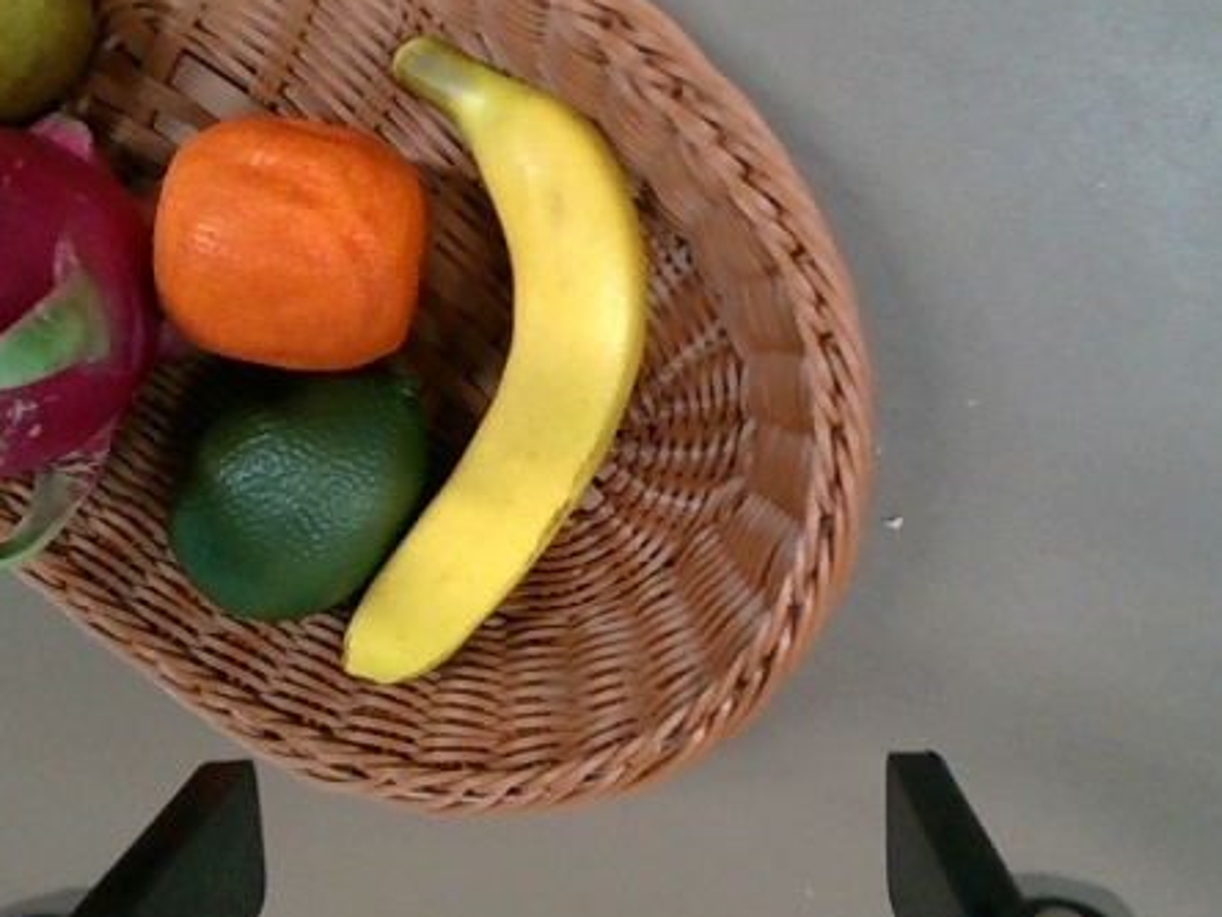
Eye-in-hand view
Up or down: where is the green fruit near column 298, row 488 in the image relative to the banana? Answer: down
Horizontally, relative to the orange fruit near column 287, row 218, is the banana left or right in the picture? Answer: right
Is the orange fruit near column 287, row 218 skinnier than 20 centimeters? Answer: yes
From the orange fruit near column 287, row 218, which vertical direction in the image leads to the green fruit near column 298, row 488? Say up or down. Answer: down
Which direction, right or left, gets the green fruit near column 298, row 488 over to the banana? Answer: right
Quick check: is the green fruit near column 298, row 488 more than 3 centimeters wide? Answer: yes
